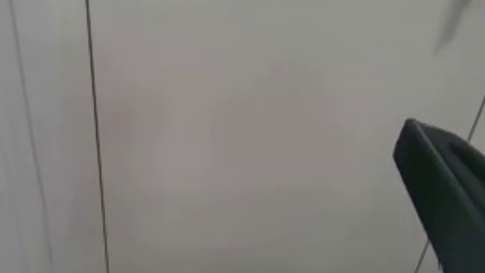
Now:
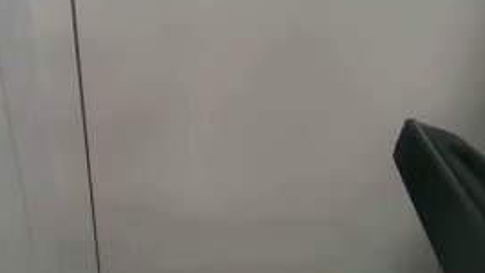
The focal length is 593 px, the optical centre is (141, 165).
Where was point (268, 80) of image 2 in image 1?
[251, 82]
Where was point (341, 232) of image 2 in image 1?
[318, 215]
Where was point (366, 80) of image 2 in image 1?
[335, 82]
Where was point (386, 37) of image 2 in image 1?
[350, 45]
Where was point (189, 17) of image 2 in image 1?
[183, 29]
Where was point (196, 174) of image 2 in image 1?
[191, 163]
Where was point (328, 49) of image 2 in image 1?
[301, 56]
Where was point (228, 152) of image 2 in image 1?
[219, 144]
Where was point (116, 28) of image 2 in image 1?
[122, 38]
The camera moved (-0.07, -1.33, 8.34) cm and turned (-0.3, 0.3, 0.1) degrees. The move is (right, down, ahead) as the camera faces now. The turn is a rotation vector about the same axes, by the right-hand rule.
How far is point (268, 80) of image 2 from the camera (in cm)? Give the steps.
In image 1: (251, 82)
Lens distortion: small
Without the rotation = (251, 82) rotated by (0.3, -0.3, -0.1) degrees = (248, 79)
Parallax in x = 248 - 268 = -20 px
Pixels from centre = 248 - 141 = 107 px
Depth = (focal length * move right - pixels from centre * move ahead) / parallax = (593 * (-0.07) - 107 * 8.34) / (-20) = (-41.51 - 892.38) / (-20) = -933.89 / (-20) = 46.7 cm
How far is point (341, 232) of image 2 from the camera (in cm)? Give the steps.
In image 1: (318, 215)
Lens distortion: small
Without the rotation = (318, 215) rotated by (0.3, -0.3, -0.1) degrees = (315, 211)
Parallax in x = 315 - 341 = -26 px
Pixels from centre = 315 - 141 = 174 px
Depth = (focal length * move right - pixels from centre * move ahead) / parallax = (593 * (-0.07) - 174 * 8.34) / (-26) = (-41.51 - 1451.16) / (-26) = -1492.67 / (-26) = 57.4 cm
